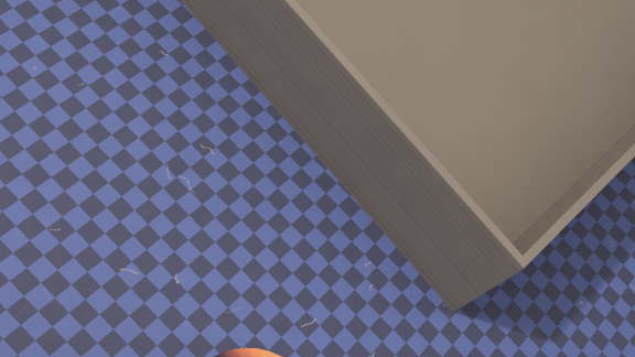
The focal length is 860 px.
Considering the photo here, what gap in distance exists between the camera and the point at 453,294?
0.468 m

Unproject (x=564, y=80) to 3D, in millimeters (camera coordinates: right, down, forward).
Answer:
(167, -66, 578)

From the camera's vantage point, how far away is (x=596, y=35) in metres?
0.607

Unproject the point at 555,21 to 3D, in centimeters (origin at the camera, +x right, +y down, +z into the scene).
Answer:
(16.6, -11.0, 59.9)

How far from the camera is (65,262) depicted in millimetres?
419

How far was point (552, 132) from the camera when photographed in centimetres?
55.4

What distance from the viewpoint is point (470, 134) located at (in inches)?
20.91

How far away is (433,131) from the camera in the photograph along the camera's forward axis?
0.523 meters

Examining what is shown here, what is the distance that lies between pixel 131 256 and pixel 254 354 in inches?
5.00

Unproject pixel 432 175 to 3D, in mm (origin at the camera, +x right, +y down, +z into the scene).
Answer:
(57, -1, 426)

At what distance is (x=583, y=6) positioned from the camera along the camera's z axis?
615mm

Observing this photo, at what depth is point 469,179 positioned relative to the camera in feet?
1.694

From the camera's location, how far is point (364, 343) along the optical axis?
1.483ft
